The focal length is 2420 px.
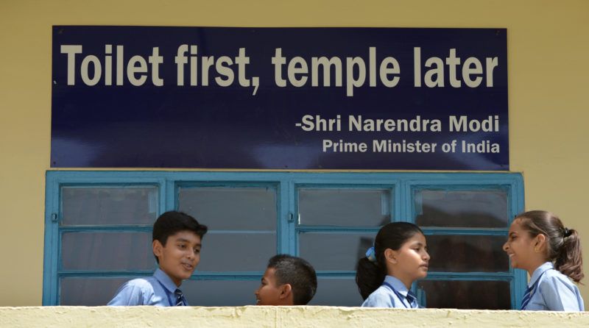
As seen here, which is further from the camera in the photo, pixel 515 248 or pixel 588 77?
pixel 588 77

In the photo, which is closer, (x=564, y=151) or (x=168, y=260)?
(x=168, y=260)

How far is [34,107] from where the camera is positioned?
11.7m

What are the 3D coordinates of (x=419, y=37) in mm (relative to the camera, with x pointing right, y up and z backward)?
(611, 619, -11875)

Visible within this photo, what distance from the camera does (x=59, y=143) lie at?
1157cm

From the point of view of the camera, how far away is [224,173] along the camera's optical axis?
1156cm

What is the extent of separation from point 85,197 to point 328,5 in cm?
153

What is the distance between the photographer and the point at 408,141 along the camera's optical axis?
38.3 feet

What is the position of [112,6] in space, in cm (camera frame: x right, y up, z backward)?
(-89, 77, -1184)

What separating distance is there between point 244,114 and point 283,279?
2.05m

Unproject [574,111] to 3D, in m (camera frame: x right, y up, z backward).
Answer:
(1.37, 0.26, -11.84)

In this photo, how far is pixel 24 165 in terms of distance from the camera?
1154 cm

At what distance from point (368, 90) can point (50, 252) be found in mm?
1732

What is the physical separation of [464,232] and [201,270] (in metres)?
1.28

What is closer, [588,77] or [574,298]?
[574,298]

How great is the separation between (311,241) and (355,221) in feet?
0.82

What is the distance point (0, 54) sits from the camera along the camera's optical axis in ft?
38.5

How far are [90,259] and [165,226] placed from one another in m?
1.64

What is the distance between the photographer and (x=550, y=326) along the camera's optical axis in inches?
347

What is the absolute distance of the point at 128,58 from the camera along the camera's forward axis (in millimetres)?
11719

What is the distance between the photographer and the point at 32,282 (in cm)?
1131
